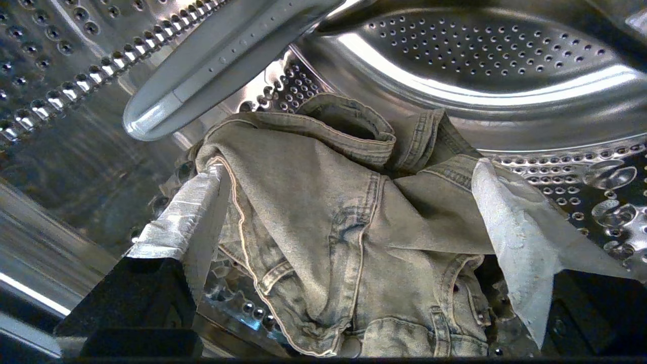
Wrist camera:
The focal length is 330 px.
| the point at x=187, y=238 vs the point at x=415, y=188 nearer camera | point at x=187, y=238 |
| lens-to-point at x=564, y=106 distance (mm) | 335 |
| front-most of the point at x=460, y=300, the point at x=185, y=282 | point at x=185, y=282 |
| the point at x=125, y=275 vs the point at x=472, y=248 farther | point at x=472, y=248 |
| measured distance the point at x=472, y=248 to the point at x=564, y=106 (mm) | 201 |
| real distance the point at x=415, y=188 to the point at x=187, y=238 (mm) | 226 |
